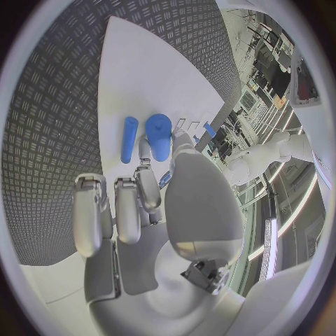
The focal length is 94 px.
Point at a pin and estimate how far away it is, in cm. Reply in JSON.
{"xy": [129, 138], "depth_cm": 9.7}
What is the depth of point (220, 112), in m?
0.343
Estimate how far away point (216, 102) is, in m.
0.230
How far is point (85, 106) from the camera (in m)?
0.056
